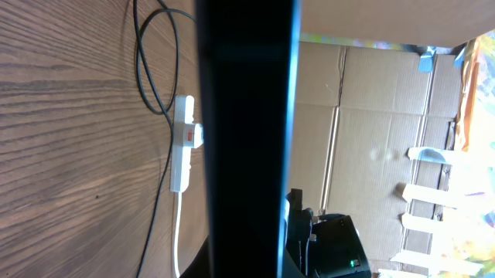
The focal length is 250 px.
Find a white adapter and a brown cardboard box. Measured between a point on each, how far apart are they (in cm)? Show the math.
White adapter: pixel (188, 130), depth ≈ 50.2 cm
Brown cardboard box: pixel (389, 112), depth ≈ 87.3 cm
Difference across the image ≈ 61.8 cm
Depth difference = 87.3 - 50.2 = 37.1 cm
Straight-line distance = √(difference across the image² + depth difference²) = √(61.8² + 37.1²) = 72.1 cm
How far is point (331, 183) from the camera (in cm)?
92.0
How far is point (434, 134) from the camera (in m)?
0.87
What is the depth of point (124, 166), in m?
0.34
